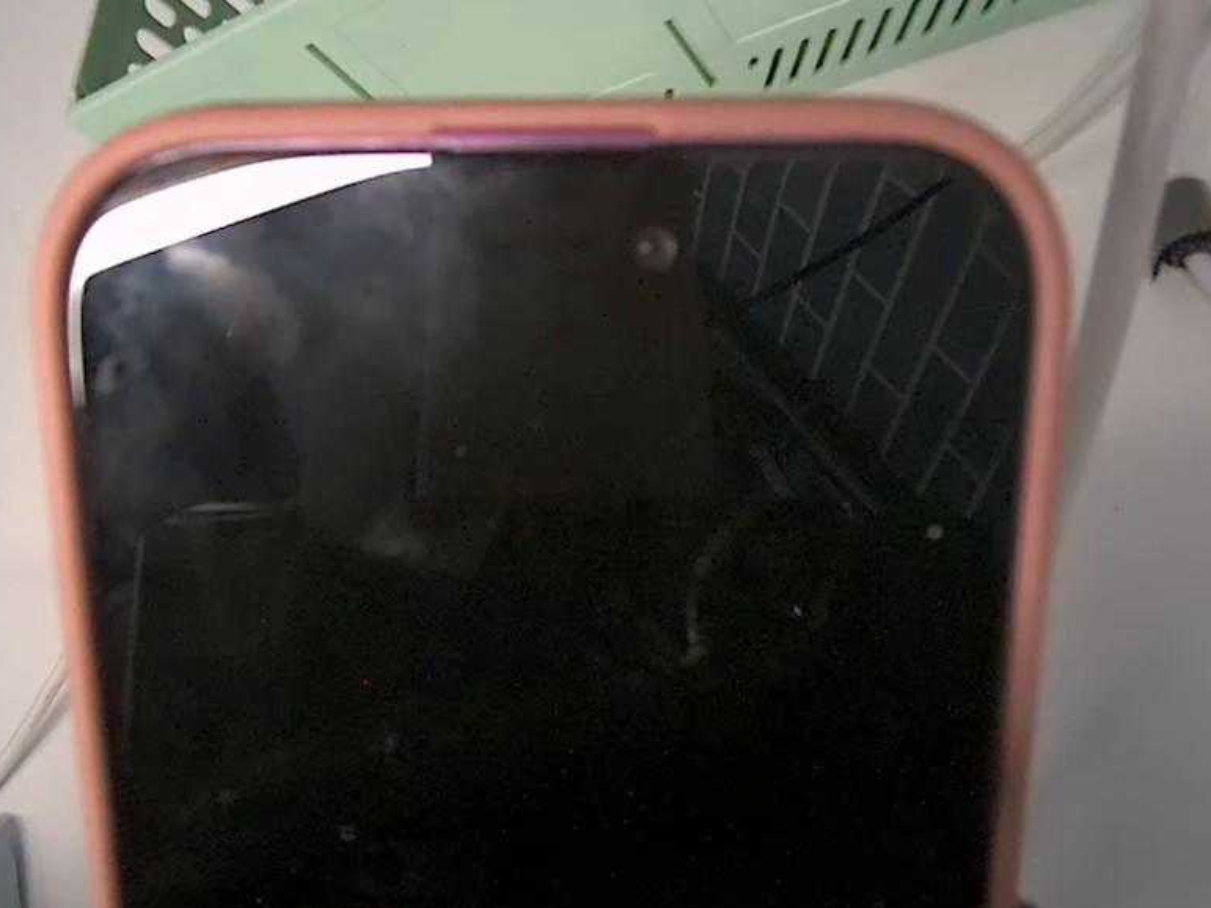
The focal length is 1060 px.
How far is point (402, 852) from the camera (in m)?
0.080
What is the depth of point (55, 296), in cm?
7.5
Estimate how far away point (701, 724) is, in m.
0.079
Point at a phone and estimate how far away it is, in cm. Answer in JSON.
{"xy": [558, 428], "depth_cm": 7.5}
